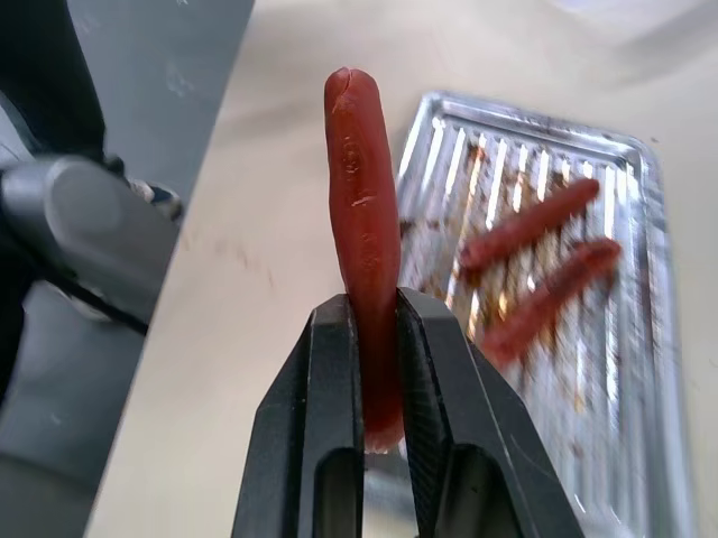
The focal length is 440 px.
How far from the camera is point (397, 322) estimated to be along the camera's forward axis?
8.7 centimetres

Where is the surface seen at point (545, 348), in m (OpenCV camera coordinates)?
(0.088, 0.036, 0.200)

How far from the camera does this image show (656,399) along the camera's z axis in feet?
0.608

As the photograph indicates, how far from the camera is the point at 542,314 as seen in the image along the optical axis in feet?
0.642

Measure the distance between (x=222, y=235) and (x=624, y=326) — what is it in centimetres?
19.9

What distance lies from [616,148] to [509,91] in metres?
0.078

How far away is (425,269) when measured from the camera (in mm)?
218

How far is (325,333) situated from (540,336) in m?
0.158

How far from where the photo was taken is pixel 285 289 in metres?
0.211

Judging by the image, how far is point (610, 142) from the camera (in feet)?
0.859

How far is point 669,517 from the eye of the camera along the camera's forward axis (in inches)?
6.43

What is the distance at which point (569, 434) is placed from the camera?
183mm

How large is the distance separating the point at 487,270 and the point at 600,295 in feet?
0.182

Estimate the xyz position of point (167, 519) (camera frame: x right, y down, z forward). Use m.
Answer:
(-0.067, 0.092, 0.159)

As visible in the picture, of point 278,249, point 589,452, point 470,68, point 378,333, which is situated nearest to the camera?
point 378,333

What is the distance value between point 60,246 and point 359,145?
14.07 inches

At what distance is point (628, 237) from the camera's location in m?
0.229

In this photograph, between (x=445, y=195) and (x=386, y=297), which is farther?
(x=445, y=195)

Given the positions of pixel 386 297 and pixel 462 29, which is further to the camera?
pixel 462 29

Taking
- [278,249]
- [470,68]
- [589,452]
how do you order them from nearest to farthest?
[589,452]
[278,249]
[470,68]

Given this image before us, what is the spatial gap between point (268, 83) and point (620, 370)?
0.252 meters

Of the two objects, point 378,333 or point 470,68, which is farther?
point 470,68

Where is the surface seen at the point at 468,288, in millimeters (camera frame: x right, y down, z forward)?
(56, 10, 214)
